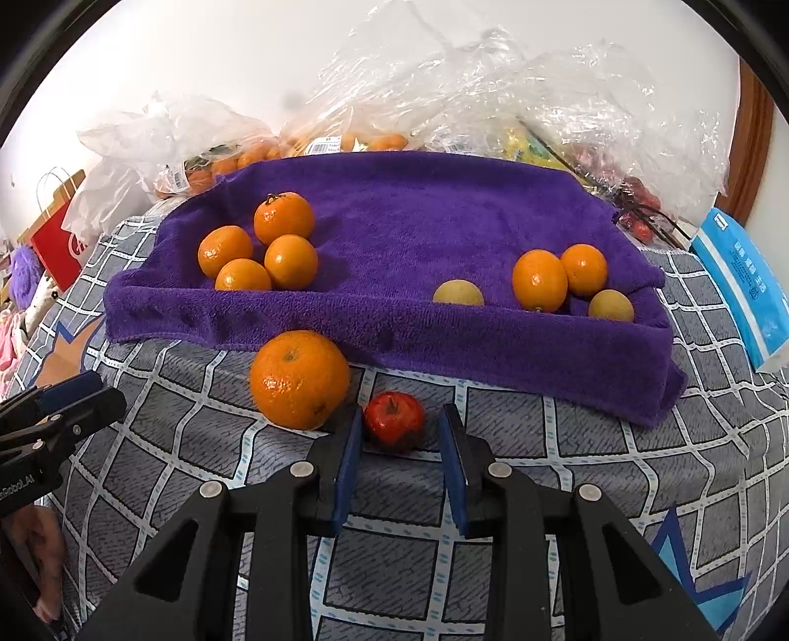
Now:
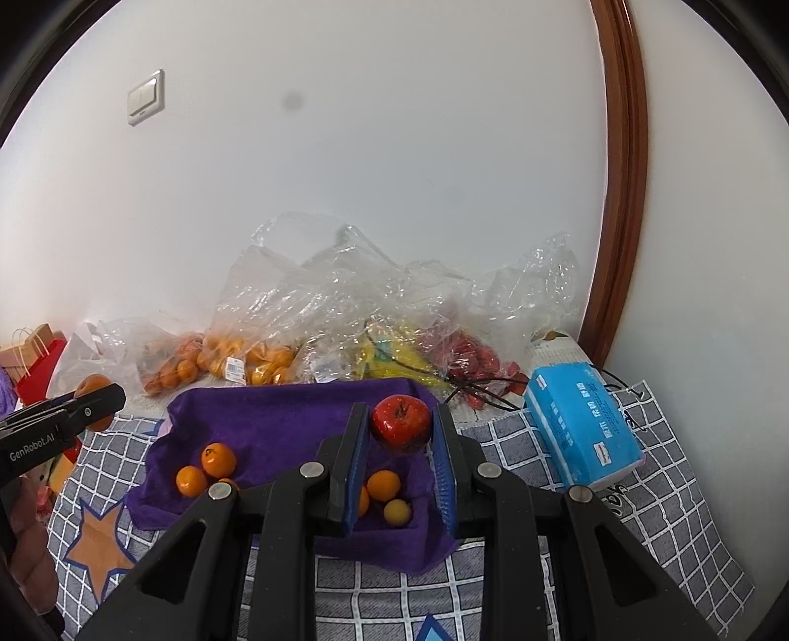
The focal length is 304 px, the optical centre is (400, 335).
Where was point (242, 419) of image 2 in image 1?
[328, 194]
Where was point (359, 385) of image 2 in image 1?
[512, 167]
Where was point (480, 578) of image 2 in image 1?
[715, 443]
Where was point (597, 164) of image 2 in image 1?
out of view
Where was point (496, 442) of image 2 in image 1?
[679, 276]
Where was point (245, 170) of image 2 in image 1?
out of view
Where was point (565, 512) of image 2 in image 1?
on the gripper
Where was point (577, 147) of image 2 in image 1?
out of view
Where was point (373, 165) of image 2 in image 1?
out of view
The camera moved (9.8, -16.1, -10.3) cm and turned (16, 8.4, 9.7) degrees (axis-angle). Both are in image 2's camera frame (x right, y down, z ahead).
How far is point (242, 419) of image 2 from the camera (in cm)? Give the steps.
Match in image 1: (328, 194)
Lens distortion: too large to triangulate
Estimated depth ≈ 37.6 cm
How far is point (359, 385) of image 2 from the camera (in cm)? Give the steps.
Match in image 1: (512, 167)
Lens distortion: too large to triangulate
Estimated depth ≈ 38.7 cm
